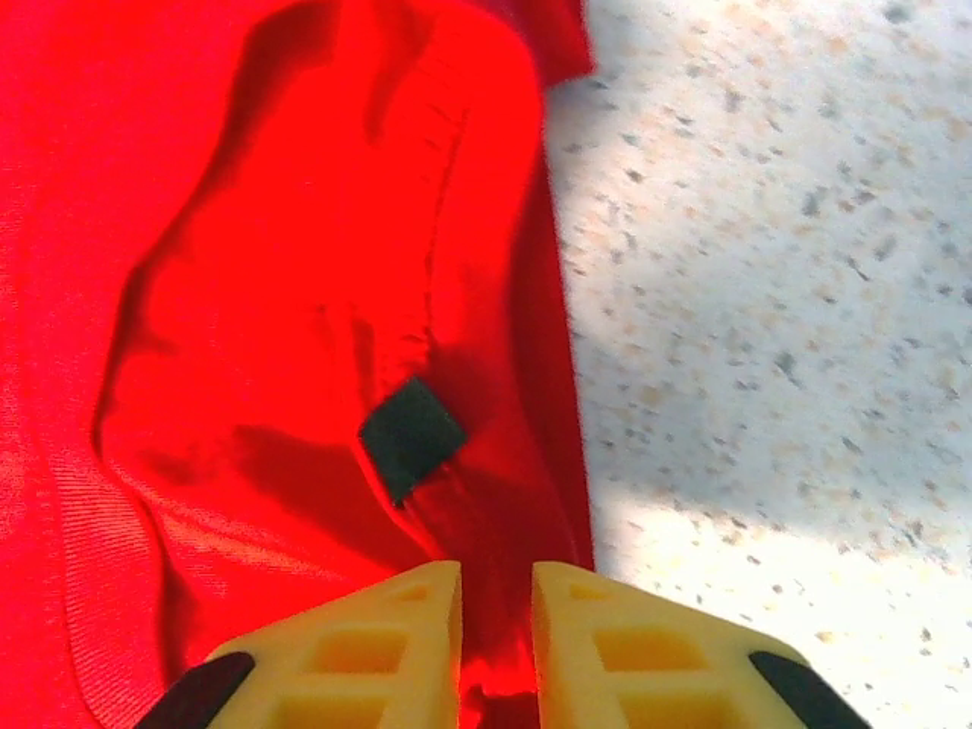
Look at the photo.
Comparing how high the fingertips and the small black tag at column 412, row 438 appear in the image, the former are lower.
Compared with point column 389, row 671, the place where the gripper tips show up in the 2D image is higher.
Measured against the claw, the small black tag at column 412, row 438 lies left.
